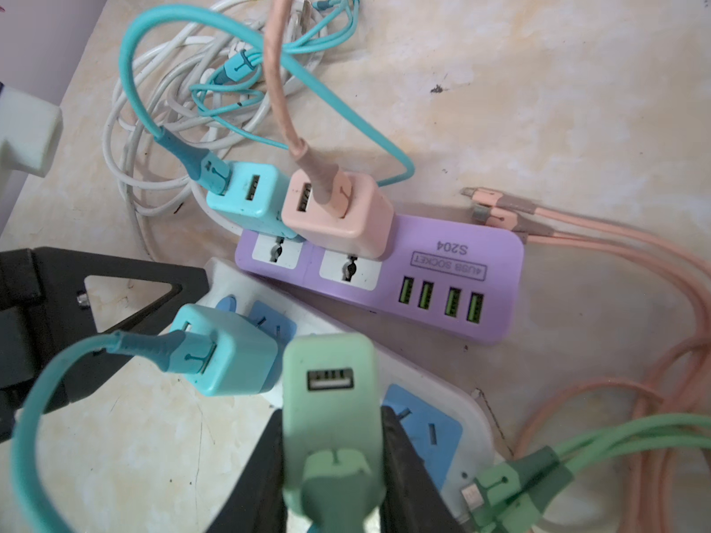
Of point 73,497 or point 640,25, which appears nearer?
point 640,25

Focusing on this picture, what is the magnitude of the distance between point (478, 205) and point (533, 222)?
2.8 cm

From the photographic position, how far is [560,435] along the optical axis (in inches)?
5.71

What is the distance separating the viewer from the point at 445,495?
129 millimetres

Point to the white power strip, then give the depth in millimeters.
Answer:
(473,405), 136 millimeters

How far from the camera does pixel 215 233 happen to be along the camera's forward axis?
0.786ft

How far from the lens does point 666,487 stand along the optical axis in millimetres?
131

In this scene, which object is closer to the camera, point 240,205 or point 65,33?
point 240,205

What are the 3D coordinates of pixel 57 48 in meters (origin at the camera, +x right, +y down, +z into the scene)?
(-0.482, -0.330, 0.431)

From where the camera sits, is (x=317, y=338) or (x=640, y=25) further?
(x=640, y=25)

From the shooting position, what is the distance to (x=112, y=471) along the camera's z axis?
217 mm

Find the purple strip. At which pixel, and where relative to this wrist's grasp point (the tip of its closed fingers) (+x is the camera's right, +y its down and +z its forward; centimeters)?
(450, 258), offset (5.3, -5.0, 5.1)

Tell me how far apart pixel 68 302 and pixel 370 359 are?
14.5cm

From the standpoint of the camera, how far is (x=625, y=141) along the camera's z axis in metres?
0.16

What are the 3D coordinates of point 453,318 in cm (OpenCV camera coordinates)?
(4.3, 2.2, 14.1)

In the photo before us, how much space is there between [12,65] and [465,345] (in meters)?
0.68

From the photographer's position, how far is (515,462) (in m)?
0.12

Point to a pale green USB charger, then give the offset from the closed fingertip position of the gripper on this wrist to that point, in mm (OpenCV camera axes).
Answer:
(330, 383), offset (2, -18, -17)

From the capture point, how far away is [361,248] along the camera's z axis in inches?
5.22

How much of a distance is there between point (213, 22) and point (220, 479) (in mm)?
225

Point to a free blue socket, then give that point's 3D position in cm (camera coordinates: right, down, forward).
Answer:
(421, 425), at (2.8, 6.5, 13.6)

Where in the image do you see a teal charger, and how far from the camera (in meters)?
[246,194], 0.138 meters
